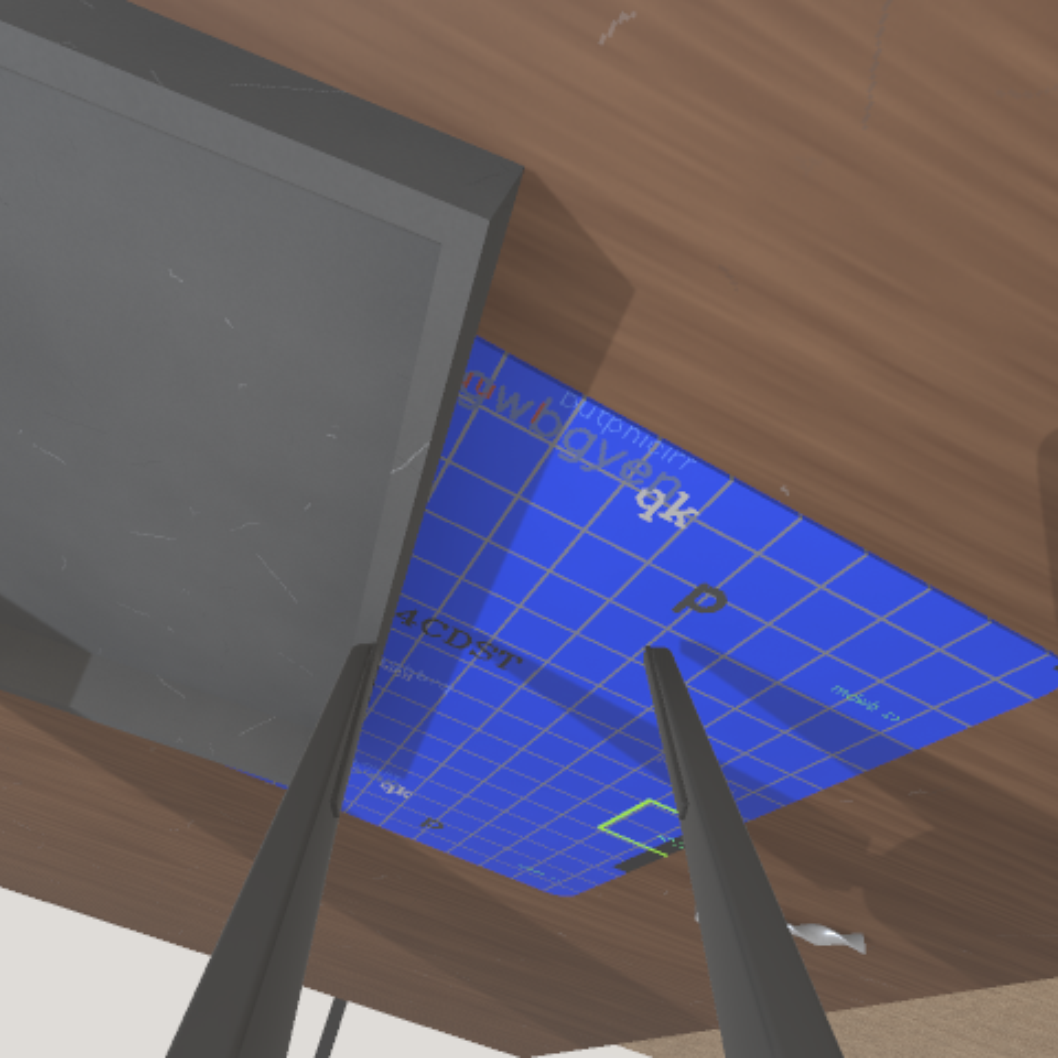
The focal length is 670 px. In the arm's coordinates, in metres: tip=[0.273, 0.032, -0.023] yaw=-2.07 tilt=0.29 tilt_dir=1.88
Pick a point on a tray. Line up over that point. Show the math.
Tray: at (131, 360)
Going straight down, the gripper lands at: (526, 593)
Gap right in the image ≈ -0.083 m
Gap up in the image ≈ 0.056 m
Image right, in the arm's axes = (cos(yaw), sin(yaw)) = (cos(-2.07), sin(-2.07)) = (-0.479, -0.878)
Image up, in the arm's axes = (-sin(yaw), cos(yaw)) = (0.878, -0.479)
Move = gap right × image right + gap up × image up = -0.083 × (-0.479, -0.878) + 0.056 × (0.878, -0.479) = (0.089, 0.046) m
Target = tip + move = (0.273, 0.032) + (0.089, 0.046) = (0.362, 0.078) m
Length of the move = √(0.089² + 0.046²) = 0.100 m
Lined up before moving (within 0.02 m)? 0.100 ≥ 0.02, so no
